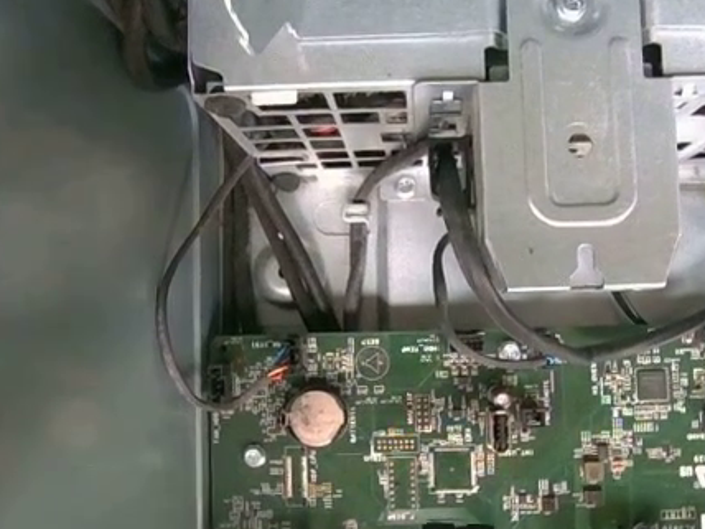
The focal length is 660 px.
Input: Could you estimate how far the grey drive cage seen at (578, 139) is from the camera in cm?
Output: 15.8
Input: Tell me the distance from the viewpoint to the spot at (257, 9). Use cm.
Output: 12.7
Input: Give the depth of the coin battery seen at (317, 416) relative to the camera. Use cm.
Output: 23.3
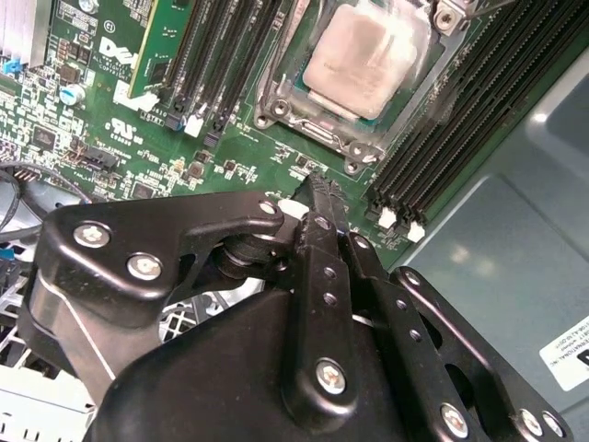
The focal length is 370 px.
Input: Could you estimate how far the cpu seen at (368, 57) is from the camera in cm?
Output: 16.6
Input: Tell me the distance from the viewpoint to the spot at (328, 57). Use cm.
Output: 16.7
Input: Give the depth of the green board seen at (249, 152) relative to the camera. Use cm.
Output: 20.2
